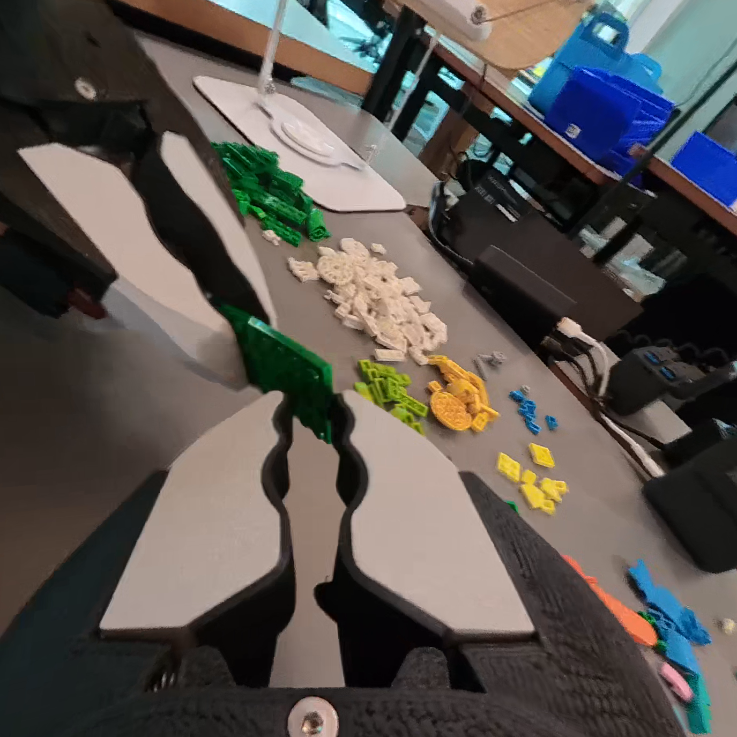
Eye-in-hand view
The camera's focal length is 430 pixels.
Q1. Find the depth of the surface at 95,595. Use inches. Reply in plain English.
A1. In this image, the depth of the surface at 95,595 is roughly 2.3 inches.

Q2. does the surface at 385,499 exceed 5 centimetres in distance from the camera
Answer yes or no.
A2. yes

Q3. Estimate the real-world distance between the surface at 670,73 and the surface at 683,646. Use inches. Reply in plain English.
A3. Going straight from the surface at 670,73 to the surface at 683,646 covers 159.2 inches.

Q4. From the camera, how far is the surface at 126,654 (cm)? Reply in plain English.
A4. The surface at 126,654 lies at roughly 5.2 centimetres from the camera.

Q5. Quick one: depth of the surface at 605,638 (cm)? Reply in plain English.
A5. The surface at 605,638 sits 6.3 centimetres from the camera.

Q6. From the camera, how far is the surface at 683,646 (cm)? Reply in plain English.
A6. The surface at 683,646 has a depth from the camera of 25.4 centimetres.

